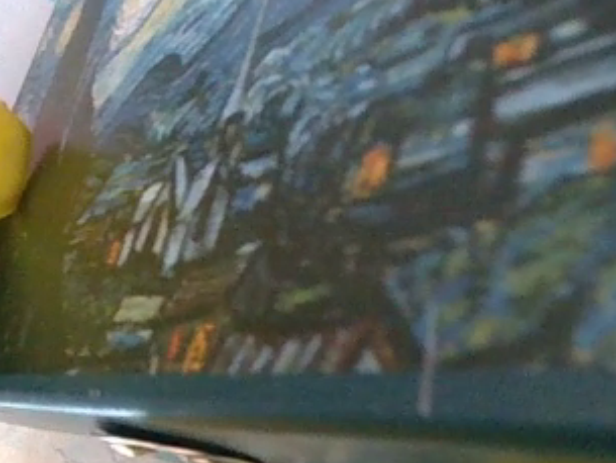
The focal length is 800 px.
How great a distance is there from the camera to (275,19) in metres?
0.069

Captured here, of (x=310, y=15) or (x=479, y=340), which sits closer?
(x=479, y=340)

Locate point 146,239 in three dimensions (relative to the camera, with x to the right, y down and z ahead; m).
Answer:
(-0.014, 0.001, 0.071)

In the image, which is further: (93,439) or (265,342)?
(93,439)

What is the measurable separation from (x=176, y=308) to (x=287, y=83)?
1.9 centimetres

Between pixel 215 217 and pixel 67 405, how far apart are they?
0.081 feet

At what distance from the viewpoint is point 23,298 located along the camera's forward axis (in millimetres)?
95

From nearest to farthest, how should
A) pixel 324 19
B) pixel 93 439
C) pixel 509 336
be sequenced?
pixel 509 336, pixel 324 19, pixel 93 439

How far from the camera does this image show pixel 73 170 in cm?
10.0

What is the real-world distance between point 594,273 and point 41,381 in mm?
61

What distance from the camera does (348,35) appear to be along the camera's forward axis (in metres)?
0.057

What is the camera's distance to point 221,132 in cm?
6.8

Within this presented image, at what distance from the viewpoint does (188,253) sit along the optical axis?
0.205 ft

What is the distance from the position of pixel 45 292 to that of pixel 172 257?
31 mm

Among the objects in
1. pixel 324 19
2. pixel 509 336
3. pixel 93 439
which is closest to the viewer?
pixel 509 336

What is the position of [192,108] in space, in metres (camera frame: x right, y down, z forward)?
(-0.011, -0.012, 0.075)

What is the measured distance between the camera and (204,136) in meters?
0.070

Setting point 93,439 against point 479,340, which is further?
point 93,439

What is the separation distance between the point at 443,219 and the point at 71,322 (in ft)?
0.160

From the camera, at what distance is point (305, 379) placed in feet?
0.148

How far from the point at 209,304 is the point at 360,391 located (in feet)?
0.064

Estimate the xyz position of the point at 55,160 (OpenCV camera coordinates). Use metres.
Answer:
(-0.035, -0.010, 0.110)

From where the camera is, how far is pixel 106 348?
68 mm
